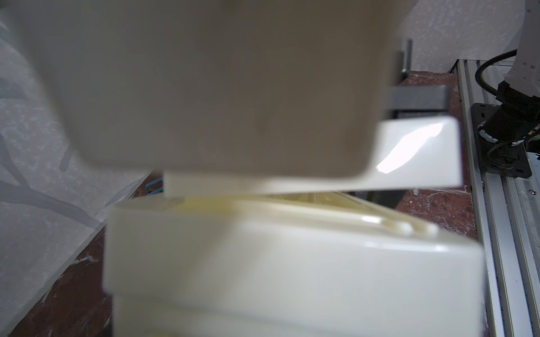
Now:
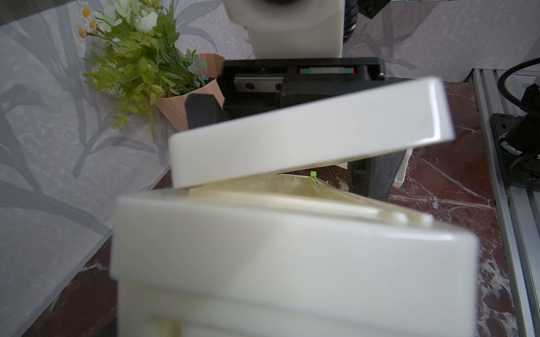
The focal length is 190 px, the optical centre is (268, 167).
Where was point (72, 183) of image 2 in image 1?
[60, 178]
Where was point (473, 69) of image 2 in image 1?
[458, 60]
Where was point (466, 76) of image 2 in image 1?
[451, 67]
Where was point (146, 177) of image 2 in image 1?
[136, 171]
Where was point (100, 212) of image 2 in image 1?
[90, 206]
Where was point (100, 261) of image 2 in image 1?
[91, 254]
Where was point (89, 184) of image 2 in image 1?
[77, 178]
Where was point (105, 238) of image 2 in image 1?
[97, 231]
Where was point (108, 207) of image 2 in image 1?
[98, 201]
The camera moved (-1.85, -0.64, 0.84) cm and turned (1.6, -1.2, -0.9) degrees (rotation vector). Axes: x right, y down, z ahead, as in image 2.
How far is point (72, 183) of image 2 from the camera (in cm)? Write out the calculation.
In image 1: (60, 178)
Lens distortion: small
With the camera's turn undone = (60, 178) rotated by (-1.6, 1.2, 0.9) degrees = (68, 180)
Disparity in x = 68 - 72 = -4 px, too small to triangulate
Estimated depth ≈ 39.0 cm
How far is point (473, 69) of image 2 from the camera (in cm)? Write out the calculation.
In image 1: (458, 60)
Lens distortion: small, but non-square pixels can throw off triangulation
Estimated depth ≈ 57.8 cm
